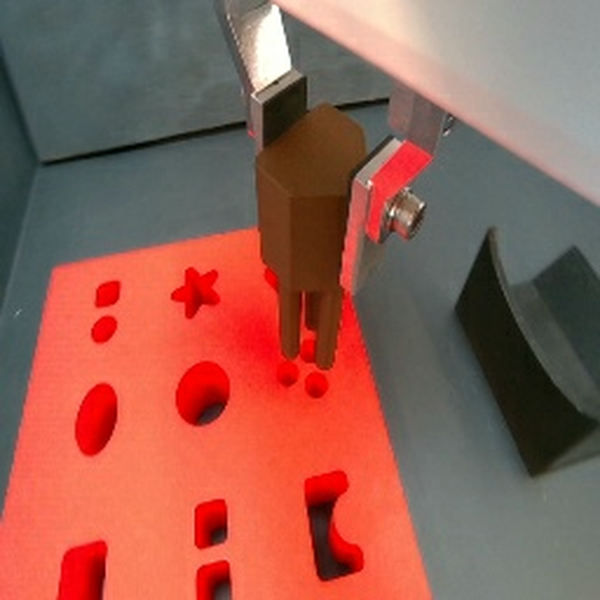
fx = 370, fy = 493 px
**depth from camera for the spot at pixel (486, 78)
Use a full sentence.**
The distance between the lens and the spot at pixel (486, 78) is 63mm.

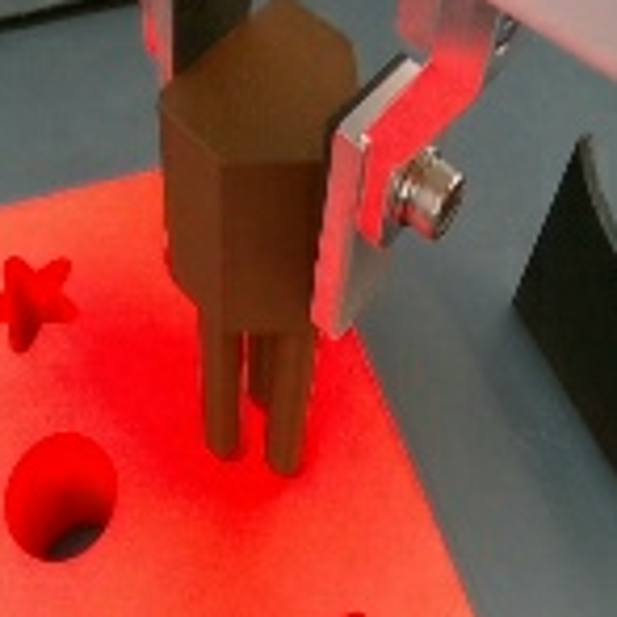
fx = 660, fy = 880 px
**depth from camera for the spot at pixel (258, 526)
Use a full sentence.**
The distance between the lens and the spot at pixel (258, 526) is 205mm.

